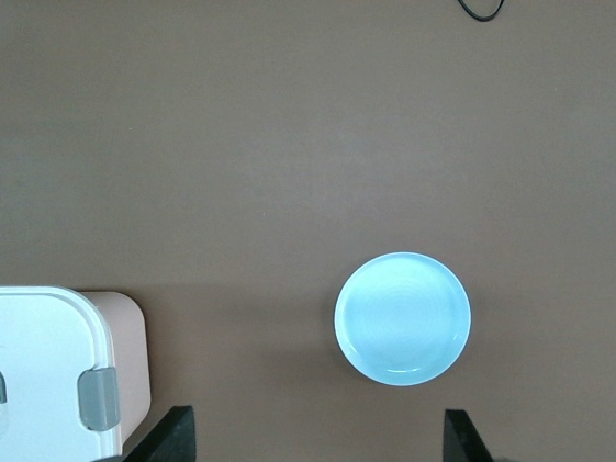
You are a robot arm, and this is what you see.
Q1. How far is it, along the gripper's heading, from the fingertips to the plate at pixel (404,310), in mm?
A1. 421 mm

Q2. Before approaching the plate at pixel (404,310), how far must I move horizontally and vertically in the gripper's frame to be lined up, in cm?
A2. right by 8.8 cm; down by 5.1 cm

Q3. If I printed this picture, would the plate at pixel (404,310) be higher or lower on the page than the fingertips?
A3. higher

